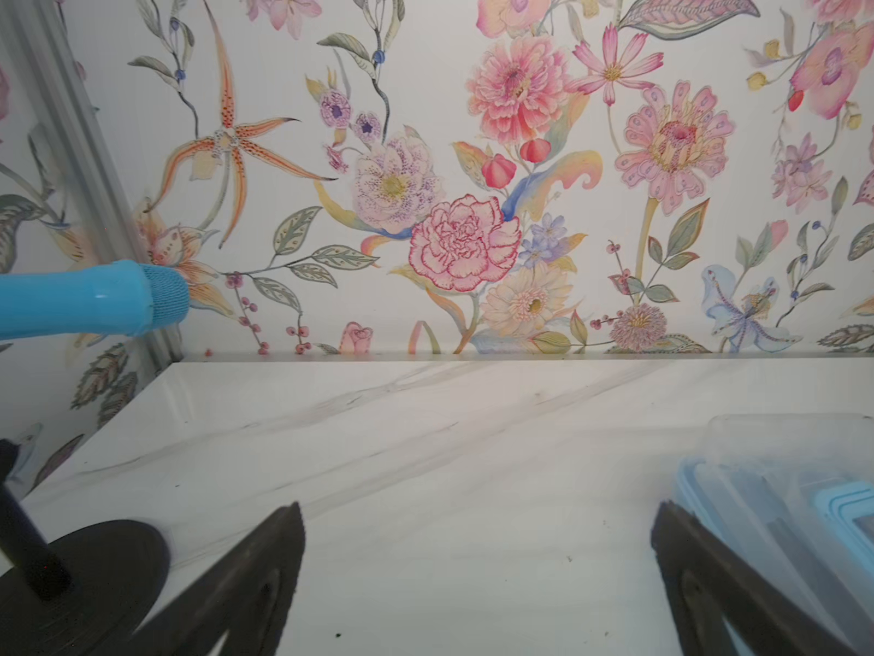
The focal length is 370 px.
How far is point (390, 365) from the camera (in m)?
0.53
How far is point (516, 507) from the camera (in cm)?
34.7
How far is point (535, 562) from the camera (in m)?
0.30
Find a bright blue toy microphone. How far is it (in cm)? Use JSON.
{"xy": [122, 297], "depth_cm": 24.0}
